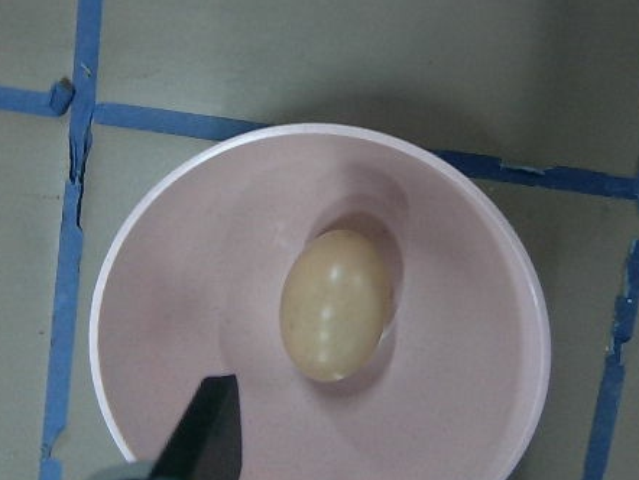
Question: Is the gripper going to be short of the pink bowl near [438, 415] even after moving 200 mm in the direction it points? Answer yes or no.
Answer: no

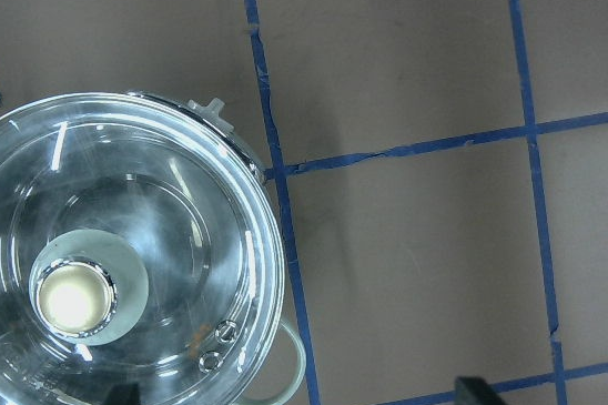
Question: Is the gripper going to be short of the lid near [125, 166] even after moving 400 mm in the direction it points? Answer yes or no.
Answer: no

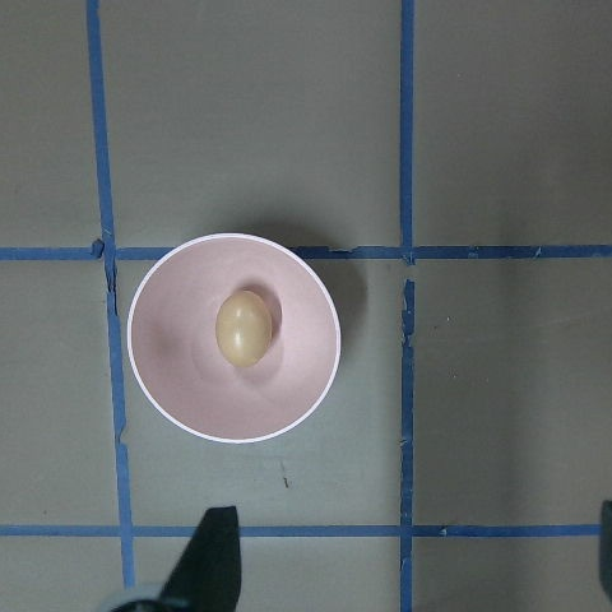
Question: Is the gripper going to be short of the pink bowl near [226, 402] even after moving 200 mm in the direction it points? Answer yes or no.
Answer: yes

